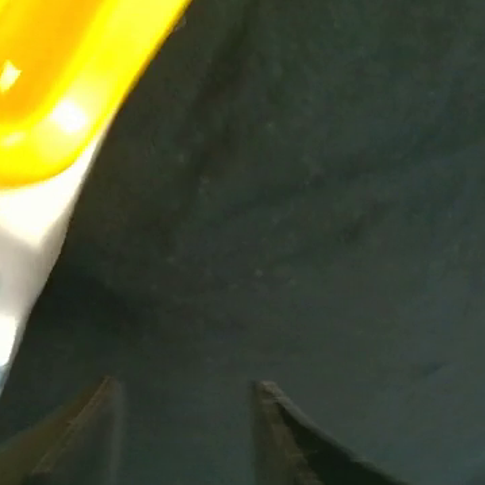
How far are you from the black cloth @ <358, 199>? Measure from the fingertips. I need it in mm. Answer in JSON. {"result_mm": 123}
